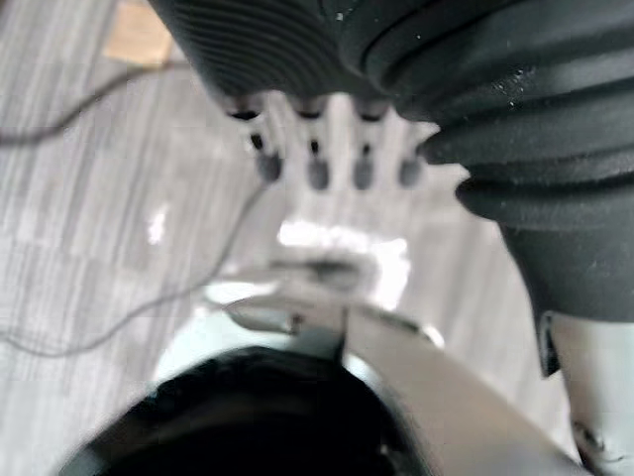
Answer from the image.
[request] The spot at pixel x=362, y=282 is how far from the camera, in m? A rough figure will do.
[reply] Roughly 0.59 m.
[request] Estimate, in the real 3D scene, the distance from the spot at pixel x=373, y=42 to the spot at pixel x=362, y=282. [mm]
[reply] Roughly 545 mm.
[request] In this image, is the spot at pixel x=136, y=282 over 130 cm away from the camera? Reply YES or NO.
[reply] NO
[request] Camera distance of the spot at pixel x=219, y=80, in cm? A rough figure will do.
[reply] 9 cm, roughly.
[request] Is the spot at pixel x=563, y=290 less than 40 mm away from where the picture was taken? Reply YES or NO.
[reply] NO
